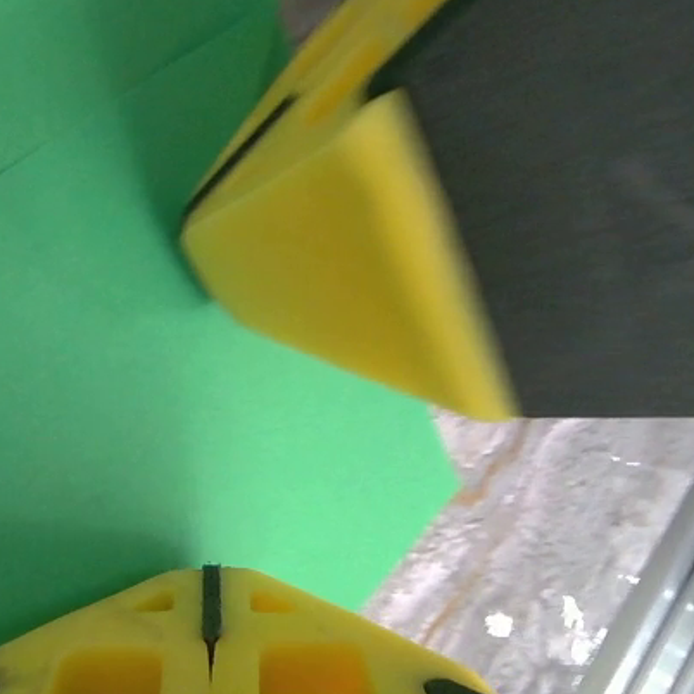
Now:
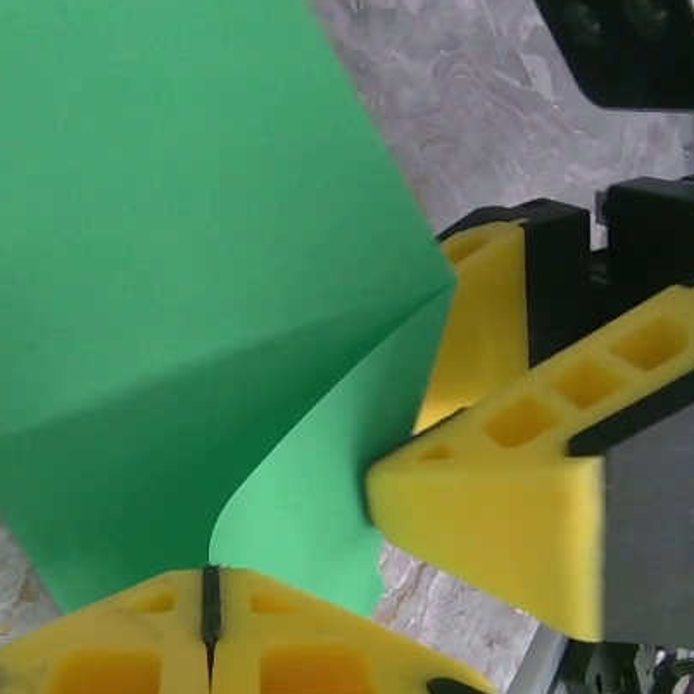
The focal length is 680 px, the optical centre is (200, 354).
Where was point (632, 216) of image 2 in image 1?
moved
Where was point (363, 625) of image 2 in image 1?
on the gripper
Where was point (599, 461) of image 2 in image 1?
moved
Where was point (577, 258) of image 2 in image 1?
moved
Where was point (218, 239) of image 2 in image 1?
out of view
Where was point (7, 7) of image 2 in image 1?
out of view
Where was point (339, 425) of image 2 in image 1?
moved
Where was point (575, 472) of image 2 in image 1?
moved
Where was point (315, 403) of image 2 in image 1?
moved
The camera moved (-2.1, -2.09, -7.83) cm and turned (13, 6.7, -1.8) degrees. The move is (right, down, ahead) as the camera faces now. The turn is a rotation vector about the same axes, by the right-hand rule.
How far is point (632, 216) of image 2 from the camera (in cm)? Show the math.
Same point in image 1: it moved, so can't triangulate
Estimated depth ≈ 14.8 cm
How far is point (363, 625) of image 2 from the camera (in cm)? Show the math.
Same point in image 1: it moves with the camera, so can't triangulate
Estimated depth ≈ 7.2 cm
